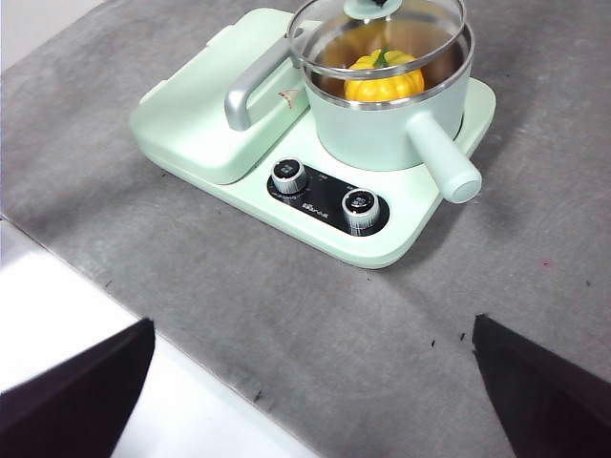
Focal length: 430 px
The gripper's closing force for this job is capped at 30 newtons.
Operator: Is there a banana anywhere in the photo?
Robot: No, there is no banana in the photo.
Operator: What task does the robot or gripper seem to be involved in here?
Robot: It seems to be handling a toy-like cooking scene, with food placed in a lidded pot.
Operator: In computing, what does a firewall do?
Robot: It monitors network traffic and blocks connections that are not allowed.
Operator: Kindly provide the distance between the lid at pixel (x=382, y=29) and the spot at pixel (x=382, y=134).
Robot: 0.112 meters
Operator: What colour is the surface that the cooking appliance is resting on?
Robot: Dark grey
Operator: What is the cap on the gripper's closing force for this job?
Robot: 30 newtons
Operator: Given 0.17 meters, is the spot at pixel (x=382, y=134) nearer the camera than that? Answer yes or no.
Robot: No
